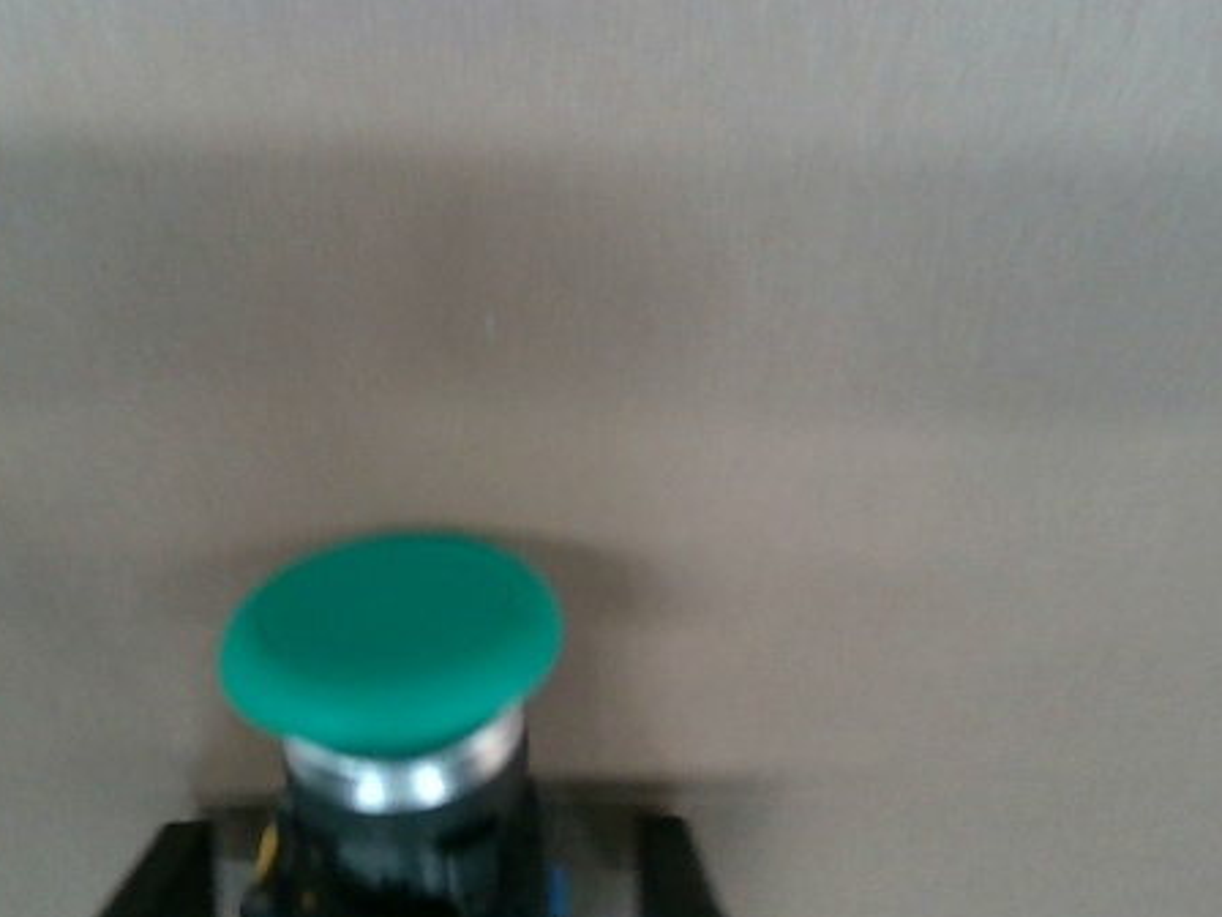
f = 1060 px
**Question:** How wide is the green button @ [385, 645], so I know how far to open the claw?
1: 2.1 centimeters
2: 3.7 centimeters
**Answer:** 2

**Question:** What's the depth to the green button @ [385, 645]?
1: 2.9 centimeters
2: 5.8 centimeters
3: 22.7 centimeters
4: 11.4 centimeters
**Answer:** 4

